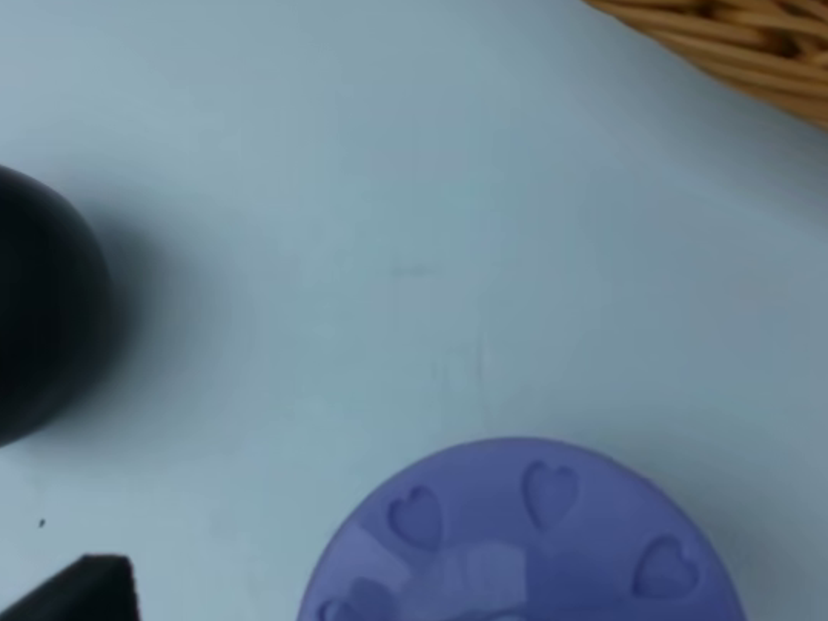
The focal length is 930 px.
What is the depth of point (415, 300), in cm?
22.6
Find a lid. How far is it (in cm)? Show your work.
Position in the image: (519, 594)
Endpoints: (309, 581), (730, 581)
Size in pixels = 730 - 309 = 421 px
Physical size: about 7.1 cm
Distance from the camera = focal length * physical size / size in pixels = 930 * 7.1 / 421 = 15.7 cm
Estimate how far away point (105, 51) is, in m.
0.244
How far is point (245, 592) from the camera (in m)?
0.216
